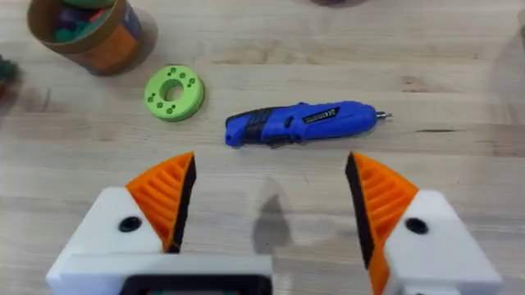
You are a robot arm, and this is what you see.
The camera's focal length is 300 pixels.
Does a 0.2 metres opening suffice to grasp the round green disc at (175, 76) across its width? Yep
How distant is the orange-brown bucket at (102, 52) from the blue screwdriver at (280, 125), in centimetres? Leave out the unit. 28.3
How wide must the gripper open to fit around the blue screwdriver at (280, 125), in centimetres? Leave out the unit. 4.8
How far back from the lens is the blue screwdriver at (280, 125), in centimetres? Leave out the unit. 39.6
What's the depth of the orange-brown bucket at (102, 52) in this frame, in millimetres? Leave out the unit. 438
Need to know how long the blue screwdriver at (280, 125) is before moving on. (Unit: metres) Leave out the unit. 0.222
